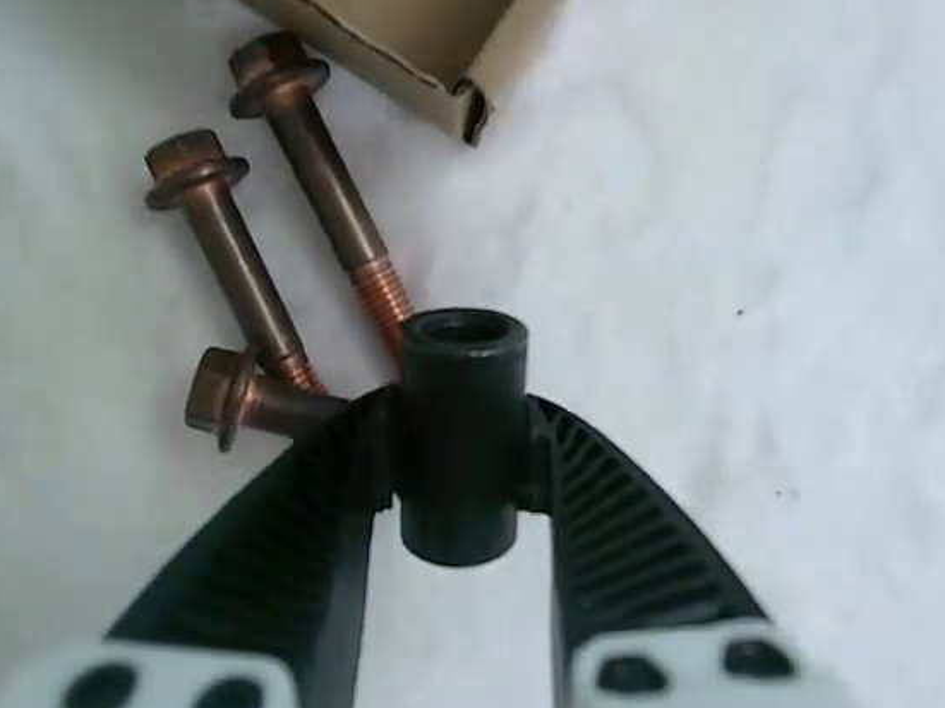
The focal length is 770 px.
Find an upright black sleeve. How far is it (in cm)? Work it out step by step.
Location: (463, 434)
Endpoints: (403, 437), (529, 437)
Size in the image = 529 − 403 = 126 px
True size ≈ 1.9 cm
Distance = focal length × true size / size in the image = 770 × 1.9 / 126 = 11.6 cm
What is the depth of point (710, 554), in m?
0.095
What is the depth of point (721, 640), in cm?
8.1
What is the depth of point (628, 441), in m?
0.164
